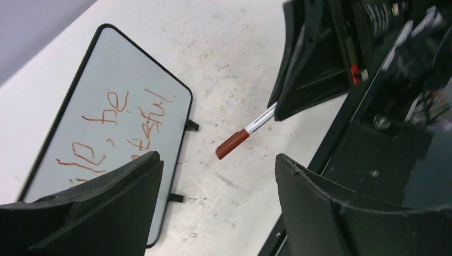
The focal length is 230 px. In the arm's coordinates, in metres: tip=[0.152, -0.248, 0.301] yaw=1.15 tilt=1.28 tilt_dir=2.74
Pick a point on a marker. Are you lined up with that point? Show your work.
Marker: at (240, 135)
Where the gripper would land if lowered straight down: (235, 202)
Offset right in the picture: about 0.014 m
Offset up in the picture: about 0.049 m
Picture right, in the arm's axes = (cos(yaw), sin(yaw)) = (cos(1.15), sin(1.15)) = (0.408, 0.913)
Picture up, in the arm's axes = (-sin(yaw), cos(yaw)) = (-0.913, 0.408)
Move = offset right * picture right + offset up * picture up = 0.014 * (0.408, 0.913) + 0.049 * (-0.913, 0.408) = (-0.039, 0.033) m
New position = tip + move = (0.152, -0.248) + (-0.039, 0.033) = (0.113, -0.215) m
Length of the move = sqrt((-0.039)^2 + 0.033^2) = 0.051 m
Lined up (within 0.02 m)? 0.051 >= 0.02, so no
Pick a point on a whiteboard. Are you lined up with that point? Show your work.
Whiteboard: at (123, 116)
Where the gripper would land if lowered straight down: (235, 202)
Offset right in the picture: about -0.161 m
Offset up in the picture: about 0.109 m
Picture right, in the arm's axes = (cos(yaw), sin(yaw)) = (cos(1.15), sin(1.15)) = (0.408, 0.913)
Picture up, in the arm's axes = (-sin(yaw), cos(yaw)) = (-0.913, 0.408)
Move = offset right * picture right + offset up * picture up = -0.161 * (0.408, 0.913) + 0.109 * (-0.913, 0.408) = (-0.165, -0.103) m
New position = tip + move = (0.152, -0.248) + (-0.165, -0.103) = (-0.013, -0.351) m
Length of the move = sqrt((-0.165)^2 + (-0.103)^2) = 0.195 m
Lined up (within 0.02 m)? 0.195 >= 0.02, so no
